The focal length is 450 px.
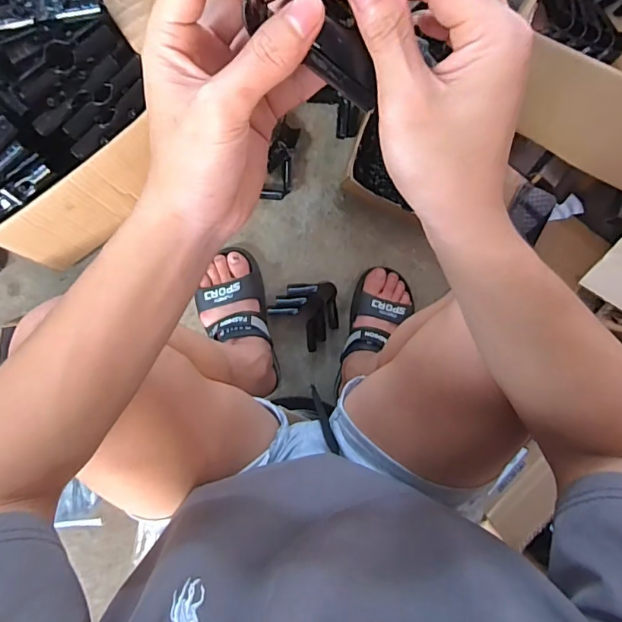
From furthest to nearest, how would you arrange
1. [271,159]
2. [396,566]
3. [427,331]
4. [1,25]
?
[271,159]
[1,25]
[427,331]
[396,566]

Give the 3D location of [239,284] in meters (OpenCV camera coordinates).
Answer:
(-0.113, -0.042, 0.716)

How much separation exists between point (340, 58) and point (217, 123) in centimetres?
8.3

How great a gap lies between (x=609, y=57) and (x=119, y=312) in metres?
0.781

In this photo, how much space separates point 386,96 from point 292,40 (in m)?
0.049

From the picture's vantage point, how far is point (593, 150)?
697 mm

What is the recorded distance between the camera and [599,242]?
2.531ft

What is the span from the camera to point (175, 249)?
9.77 inches

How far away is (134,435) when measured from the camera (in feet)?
1.225

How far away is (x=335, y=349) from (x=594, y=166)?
1.654 feet

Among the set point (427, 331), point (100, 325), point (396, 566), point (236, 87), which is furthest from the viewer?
point (427, 331)

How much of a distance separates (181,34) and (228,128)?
56 mm

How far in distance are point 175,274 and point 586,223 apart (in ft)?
2.588

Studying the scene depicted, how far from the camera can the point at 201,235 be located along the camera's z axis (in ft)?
0.830

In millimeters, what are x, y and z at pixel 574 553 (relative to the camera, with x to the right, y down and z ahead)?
(163, 150, 279)

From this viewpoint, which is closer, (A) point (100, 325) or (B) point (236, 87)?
(B) point (236, 87)

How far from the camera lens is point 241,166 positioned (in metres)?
0.230

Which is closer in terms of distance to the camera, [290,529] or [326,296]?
[290,529]

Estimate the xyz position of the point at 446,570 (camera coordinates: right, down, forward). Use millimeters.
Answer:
(85, 163, 284)

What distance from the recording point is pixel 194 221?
0.791ft

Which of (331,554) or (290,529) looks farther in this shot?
(290,529)

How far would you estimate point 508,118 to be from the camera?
20.7 centimetres

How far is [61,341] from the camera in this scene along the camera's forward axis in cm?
25.9
